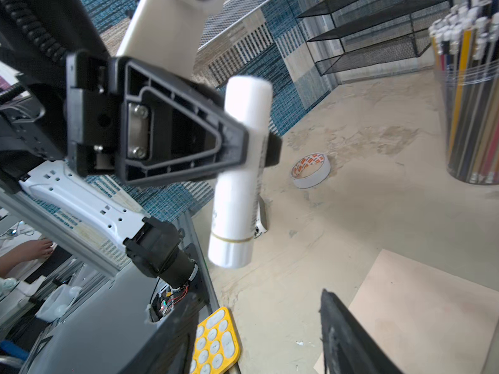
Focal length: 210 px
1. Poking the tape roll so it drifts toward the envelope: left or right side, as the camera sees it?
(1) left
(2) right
(1)
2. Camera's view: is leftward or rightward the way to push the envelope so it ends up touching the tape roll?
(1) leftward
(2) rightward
(1)
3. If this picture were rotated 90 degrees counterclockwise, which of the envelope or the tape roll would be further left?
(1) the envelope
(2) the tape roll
(2)
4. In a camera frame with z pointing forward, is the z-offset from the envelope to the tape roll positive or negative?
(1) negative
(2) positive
(2)
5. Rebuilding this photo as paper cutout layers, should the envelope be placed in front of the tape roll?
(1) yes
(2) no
(1)
